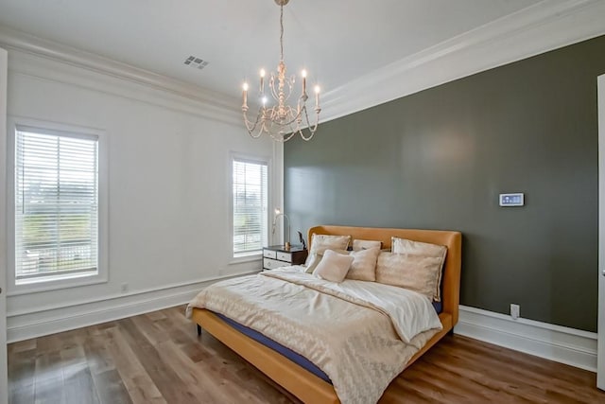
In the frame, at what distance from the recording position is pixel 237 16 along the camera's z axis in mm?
2742

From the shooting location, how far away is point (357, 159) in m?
4.26

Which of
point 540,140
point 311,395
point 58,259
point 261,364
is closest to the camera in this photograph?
point 311,395

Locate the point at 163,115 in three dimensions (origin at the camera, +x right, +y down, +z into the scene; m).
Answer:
(-1.99, -1.23, 4.11)

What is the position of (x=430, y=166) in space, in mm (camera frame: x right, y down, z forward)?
(1539, -432, 3465)

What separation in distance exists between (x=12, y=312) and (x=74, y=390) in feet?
4.97

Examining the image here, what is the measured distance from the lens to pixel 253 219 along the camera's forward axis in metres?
5.25

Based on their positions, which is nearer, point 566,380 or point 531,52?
point 566,380

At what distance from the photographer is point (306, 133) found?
204 inches

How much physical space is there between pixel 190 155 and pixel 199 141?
28 cm

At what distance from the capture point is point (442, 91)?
337cm

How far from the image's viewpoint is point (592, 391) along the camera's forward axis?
2174mm

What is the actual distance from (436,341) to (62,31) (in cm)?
487

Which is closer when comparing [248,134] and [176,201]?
[176,201]

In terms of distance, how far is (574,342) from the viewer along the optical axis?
2.52 metres

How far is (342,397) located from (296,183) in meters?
3.89

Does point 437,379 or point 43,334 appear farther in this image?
point 43,334

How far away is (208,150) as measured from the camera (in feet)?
15.0

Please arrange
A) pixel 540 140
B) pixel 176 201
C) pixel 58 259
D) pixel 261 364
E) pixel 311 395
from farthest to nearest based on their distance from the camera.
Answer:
1. pixel 176 201
2. pixel 58 259
3. pixel 540 140
4. pixel 261 364
5. pixel 311 395

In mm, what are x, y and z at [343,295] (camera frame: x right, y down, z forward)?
(370, 841, 2592)

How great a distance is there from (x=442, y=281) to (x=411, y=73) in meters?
2.50

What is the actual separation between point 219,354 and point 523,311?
2945 millimetres

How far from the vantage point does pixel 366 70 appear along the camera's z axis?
3.77 m
